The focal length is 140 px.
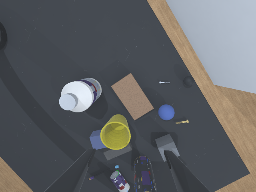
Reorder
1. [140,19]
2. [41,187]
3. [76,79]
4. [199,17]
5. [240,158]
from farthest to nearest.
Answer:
[199,17] > [41,187] > [240,158] > [76,79] > [140,19]

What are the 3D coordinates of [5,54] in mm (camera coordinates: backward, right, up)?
(-384, -332, 113)

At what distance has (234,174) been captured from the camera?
44.5 cm

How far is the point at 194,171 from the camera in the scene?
44.6cm

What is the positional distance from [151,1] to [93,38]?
0.879 meters

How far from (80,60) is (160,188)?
0.468 m

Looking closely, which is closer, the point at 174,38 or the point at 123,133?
the point at 123,133

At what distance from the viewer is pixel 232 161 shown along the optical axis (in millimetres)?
436

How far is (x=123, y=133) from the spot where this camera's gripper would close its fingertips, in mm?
246

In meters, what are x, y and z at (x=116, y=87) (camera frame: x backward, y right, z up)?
(-0.372, -0.031, 0.023)

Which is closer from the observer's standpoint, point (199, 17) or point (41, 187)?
point (41, 187)

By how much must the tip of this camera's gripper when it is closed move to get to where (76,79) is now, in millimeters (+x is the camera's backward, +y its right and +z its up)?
(-240, -144, 107)

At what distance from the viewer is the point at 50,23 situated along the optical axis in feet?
1.200

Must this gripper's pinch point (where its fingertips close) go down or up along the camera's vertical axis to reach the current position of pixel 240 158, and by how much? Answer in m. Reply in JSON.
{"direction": "down", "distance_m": 0.131}

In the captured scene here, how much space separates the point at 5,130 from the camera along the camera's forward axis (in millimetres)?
429

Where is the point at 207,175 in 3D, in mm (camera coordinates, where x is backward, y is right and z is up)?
(-447, 249, -250)

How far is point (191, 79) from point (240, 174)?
356 mm

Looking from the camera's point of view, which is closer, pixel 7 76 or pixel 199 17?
pixel 7 76

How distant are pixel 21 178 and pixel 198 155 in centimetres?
56.8

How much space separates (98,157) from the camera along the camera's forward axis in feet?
1.450

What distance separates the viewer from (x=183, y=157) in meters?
0.436

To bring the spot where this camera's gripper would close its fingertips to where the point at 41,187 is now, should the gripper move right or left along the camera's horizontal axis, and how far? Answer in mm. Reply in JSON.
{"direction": "left", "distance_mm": 288}

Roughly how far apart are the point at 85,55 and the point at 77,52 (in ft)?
0.076

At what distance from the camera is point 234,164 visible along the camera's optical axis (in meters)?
0.438

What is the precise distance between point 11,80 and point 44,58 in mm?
117

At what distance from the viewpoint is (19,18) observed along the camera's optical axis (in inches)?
14.36

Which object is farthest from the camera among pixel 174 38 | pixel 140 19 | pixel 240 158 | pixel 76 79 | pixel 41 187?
pixel 174 38
